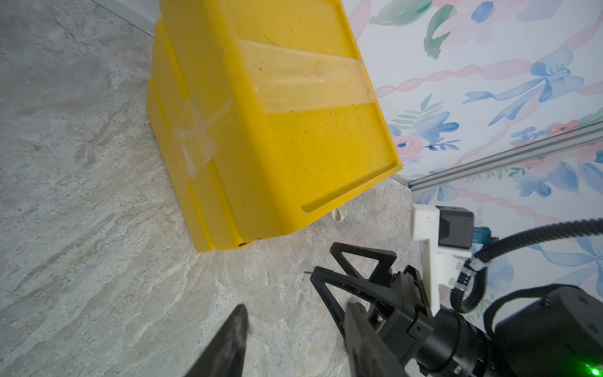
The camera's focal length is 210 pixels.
Roughly how far is point column 312, row 43 from point column 210, row 222 in the actual scene?
A: 391 mm
B: 189 mm
C: 807 mm

B

need distance point column 129, row 29 to point column 518, row 82
A: 712 mm
B: 1129 mm

A

Range to point column 518, row 82?
A: 307 mm
B: 433 mm

B

